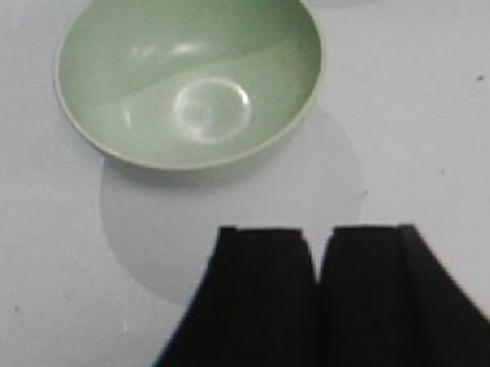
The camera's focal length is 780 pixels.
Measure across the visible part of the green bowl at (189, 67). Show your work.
True size ≈ 13.5 cm
Opposite edges: (58, 66), (321, 66)
Size in the image = 321 - 58 = 263 px
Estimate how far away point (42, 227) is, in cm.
39.9
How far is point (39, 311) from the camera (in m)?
0.37
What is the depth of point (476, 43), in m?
0.47
